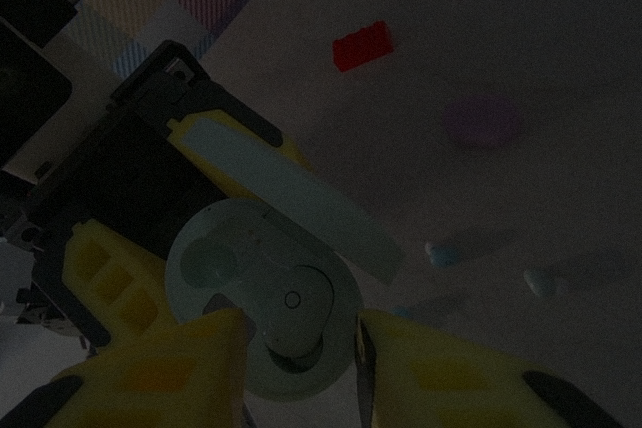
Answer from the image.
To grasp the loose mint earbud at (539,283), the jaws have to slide right.
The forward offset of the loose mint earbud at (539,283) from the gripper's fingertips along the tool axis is sixteen centimetres.
